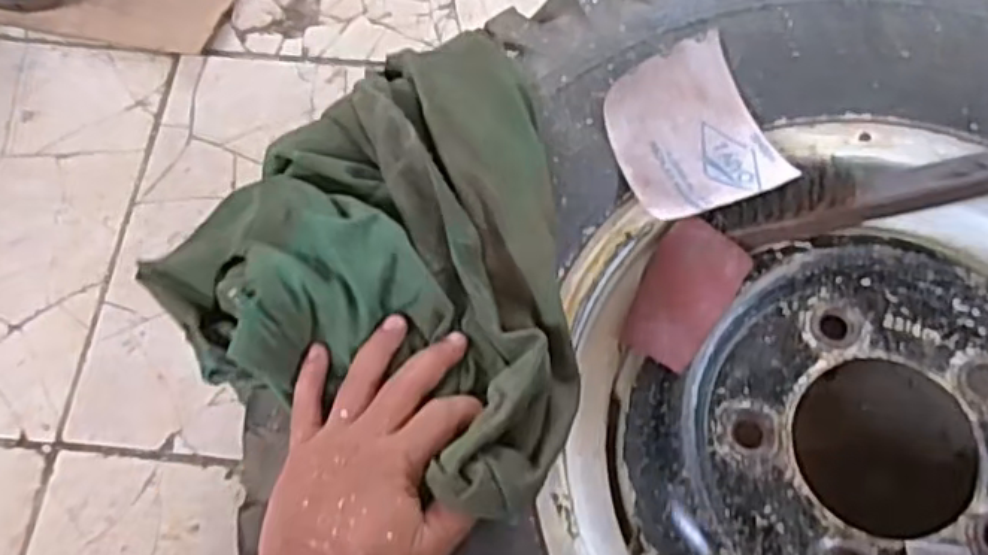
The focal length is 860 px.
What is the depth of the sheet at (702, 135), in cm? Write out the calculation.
Edge pixels: (646, 59), (730, 204)
True size ≈ 11.2 cm
Size in pixels = √((730 - 646)² + (204 - 59)²) = 168 px
Distance from the camera = focal length × true size / size in pixels = 860 × 11.2 / 168 = 57.3 cm
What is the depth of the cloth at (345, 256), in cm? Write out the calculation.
Edge pixels: (205, 375), (525, 82)
True size ≈ 26.7 cm
Size in pixels = √((525 - 205)² + (375 - 82)²) = 434 px
Distance from the camera = focal length × true size / size in pixels = 860 × 26.7 / 434 = 52.9 cm
